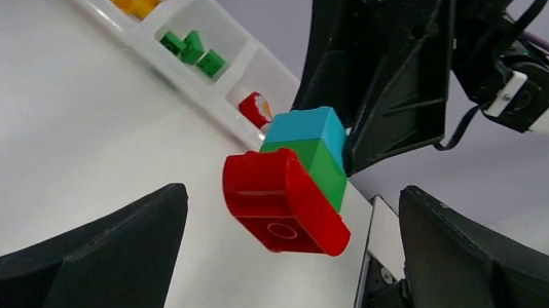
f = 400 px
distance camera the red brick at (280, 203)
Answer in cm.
About 14.5 centimeters.
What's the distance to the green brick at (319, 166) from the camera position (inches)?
About 6.5 inches.
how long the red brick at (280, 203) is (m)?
About 0.051 meters.
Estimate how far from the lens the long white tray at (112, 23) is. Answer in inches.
About 19.7 inches.
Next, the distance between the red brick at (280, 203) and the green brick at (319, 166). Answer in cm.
About 2.7 centimeters.
